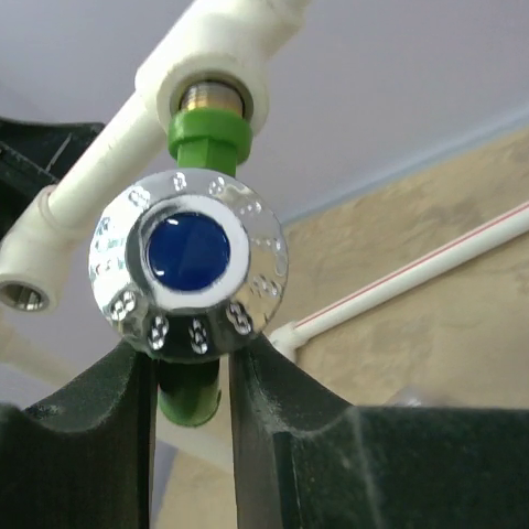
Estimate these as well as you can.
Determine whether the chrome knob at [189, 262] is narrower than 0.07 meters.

Yep

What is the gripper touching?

A green valve with a chrome knob

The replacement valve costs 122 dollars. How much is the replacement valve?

122 dollars

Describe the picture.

Black gripper fingers are at a green valve with a round chrome knob and blue center, attached to white pipes, with a tan surface behind.

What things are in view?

Chrome and blue knob, green valve, white pipes, black gripper fingers

